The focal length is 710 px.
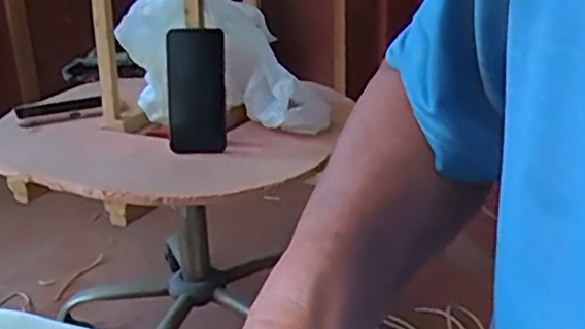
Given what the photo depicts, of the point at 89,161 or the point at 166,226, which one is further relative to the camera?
the point at 166,226

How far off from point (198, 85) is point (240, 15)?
120mm

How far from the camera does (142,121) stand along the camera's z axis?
1.083 m

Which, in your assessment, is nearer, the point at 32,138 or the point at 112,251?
the point at 32,138

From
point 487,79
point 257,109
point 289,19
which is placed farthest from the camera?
point 289,19

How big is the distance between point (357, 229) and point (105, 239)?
1338mm

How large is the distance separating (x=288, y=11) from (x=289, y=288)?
62.14 inches

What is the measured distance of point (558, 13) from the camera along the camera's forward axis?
0.916ft

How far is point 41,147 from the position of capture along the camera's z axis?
966 millimetres

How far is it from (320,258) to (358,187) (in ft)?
0.217

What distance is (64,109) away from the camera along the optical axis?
1076mm

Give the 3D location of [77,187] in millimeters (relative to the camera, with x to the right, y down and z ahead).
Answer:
(-259, 28, 843)

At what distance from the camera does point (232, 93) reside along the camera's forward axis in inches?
39.10

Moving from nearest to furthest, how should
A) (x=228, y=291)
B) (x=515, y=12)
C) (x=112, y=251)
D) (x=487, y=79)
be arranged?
(x=515, y=12) < (x=487, y=79) < (x=228, y=291) < (x=112, y=251)

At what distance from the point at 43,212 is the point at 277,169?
0.765m

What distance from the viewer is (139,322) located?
121.8 cm

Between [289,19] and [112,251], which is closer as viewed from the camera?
[112,251]

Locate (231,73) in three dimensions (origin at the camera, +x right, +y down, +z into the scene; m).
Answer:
(-0.084, -0.125, 0.968)

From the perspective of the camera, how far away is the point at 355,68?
1634 mm

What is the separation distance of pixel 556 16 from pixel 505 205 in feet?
0.270

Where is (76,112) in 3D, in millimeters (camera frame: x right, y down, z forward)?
(-333, -80, 1075)

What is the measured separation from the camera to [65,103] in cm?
109.6

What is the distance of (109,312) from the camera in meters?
1.196
